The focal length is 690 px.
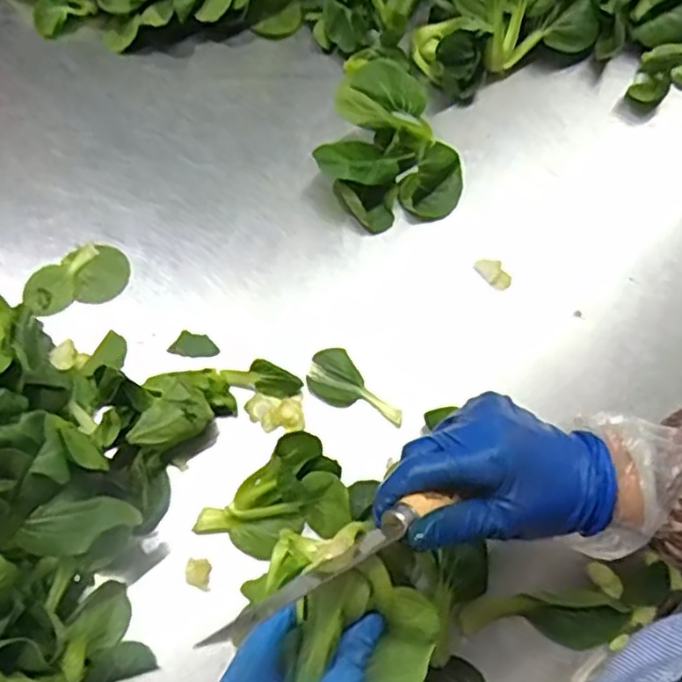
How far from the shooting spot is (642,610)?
0.437 metres

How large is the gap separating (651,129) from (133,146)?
1.464 ft

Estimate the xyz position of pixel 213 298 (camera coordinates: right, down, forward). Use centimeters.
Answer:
(-9.8, -3.3, 52.7)

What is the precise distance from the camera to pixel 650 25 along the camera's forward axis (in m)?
0.616

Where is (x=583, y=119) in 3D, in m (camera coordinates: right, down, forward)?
(0.213, -0.194, 0.607)

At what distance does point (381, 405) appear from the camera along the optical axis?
49.7cm

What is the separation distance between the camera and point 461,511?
34.3cm

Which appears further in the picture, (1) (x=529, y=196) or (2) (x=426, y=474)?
(1) (x=529, y=196)

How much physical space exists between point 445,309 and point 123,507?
270 millimetres

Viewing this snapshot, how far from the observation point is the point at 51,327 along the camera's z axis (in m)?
0.515

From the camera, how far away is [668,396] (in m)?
0.504

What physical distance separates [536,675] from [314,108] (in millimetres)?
468

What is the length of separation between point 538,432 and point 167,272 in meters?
0.308

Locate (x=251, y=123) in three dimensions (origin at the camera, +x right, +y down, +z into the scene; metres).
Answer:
(-0.078, -0.189, 0.600)

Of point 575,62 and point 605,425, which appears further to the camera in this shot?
point 575,62

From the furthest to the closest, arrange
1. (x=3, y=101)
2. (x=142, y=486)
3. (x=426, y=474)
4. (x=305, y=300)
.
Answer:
(x=3, y=101) > (x=305, y=300) > (x=142, y=486) > (x=426, y=474)

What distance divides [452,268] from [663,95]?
266 mm

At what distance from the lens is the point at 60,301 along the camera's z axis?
52.2 cm

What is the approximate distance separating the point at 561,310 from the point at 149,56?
423 mm

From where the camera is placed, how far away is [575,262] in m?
0.544

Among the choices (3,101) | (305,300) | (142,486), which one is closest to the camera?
(142,486)

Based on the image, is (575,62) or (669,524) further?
(575,62)

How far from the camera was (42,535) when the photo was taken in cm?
40.3
